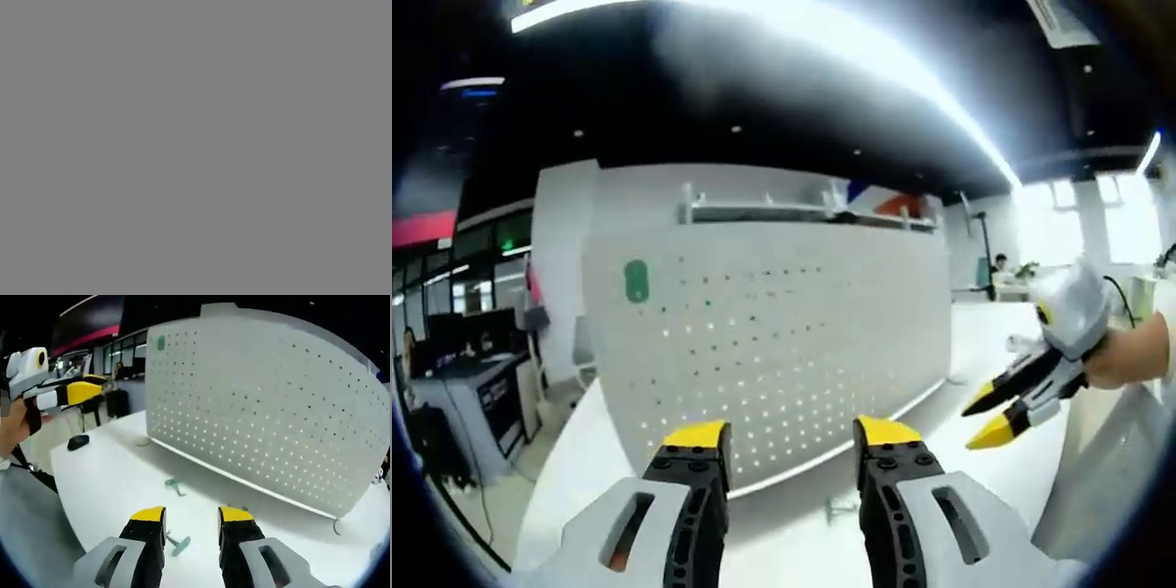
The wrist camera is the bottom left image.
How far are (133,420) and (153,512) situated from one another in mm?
583

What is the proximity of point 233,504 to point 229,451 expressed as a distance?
4.83 inches

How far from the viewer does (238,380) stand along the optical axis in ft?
0.801

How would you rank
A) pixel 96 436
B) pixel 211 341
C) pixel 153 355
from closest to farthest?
pixel 211 341, pixel 153 355, pixel 96 436

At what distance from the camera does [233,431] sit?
29.4cm

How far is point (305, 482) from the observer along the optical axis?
23.5 centimetres

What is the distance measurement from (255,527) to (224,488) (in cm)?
25.3

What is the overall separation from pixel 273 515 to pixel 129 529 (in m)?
0.303

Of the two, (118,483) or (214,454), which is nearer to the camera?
(118,483)

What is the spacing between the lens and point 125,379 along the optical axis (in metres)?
2.330

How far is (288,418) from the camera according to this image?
0.710ft

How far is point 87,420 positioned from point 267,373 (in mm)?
3344

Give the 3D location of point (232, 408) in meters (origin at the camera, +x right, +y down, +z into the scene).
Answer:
(0.077, -0.068, 0.275)

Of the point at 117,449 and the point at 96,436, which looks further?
the point at 96,436

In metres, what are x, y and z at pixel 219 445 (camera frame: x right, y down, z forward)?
(0.059, 0.009, 0.328)

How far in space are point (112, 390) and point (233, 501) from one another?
2.763 m

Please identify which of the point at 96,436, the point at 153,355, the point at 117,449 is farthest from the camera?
the point at 96,436

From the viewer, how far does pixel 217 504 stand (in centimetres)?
26.9

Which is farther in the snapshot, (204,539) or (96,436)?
(96,436)

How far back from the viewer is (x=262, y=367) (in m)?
0.208

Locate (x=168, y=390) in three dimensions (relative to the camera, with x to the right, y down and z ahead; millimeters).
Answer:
(-69, -133, 344)

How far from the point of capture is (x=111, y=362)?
3.831 meters

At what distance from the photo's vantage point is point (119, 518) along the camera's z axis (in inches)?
8.17
